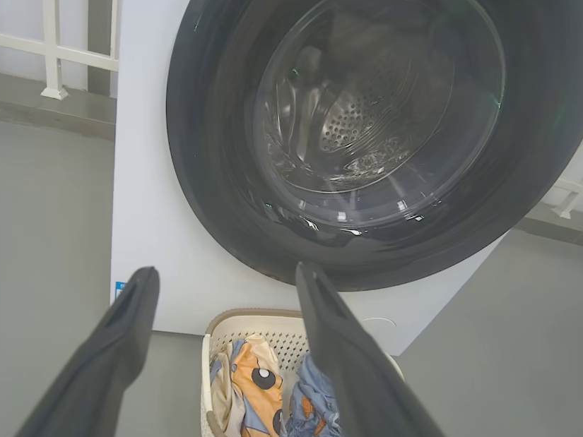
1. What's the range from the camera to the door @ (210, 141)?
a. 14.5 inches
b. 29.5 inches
a. 14.5 inches
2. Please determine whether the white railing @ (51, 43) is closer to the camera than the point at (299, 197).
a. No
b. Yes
a. No
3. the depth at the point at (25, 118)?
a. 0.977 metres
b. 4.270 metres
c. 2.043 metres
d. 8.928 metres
a. 0.977 metres
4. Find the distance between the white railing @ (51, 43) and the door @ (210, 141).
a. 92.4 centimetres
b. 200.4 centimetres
a. 92.4 centimetres
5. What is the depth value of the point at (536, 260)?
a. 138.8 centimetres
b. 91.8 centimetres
a. 138.8 centimetres
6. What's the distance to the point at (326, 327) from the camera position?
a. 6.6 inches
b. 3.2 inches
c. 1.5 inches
b. 3.2 inches
